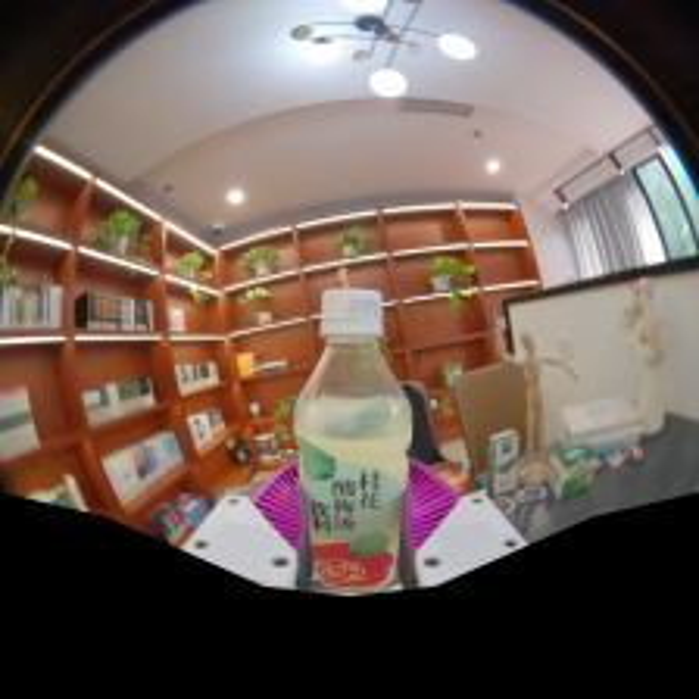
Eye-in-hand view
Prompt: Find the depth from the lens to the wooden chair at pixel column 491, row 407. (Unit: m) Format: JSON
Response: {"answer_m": 1.00}

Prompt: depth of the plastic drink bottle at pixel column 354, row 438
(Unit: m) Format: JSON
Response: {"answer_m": 0.09}

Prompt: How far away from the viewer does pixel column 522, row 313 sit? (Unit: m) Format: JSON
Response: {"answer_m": 1.15}

